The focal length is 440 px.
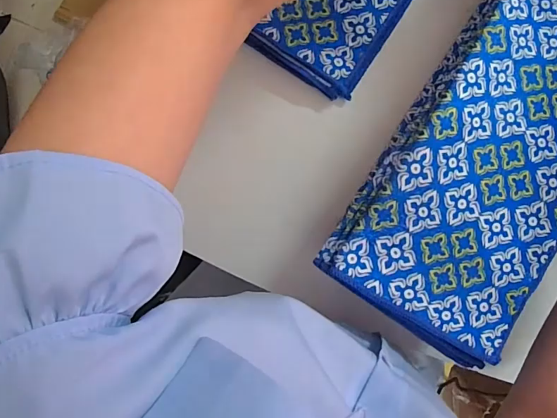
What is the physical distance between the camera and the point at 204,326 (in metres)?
0.176

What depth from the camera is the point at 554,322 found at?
0.283 m

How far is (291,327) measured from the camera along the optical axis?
0.779 feet

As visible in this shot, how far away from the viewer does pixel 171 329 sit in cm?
16.4

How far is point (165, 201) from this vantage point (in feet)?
0.527
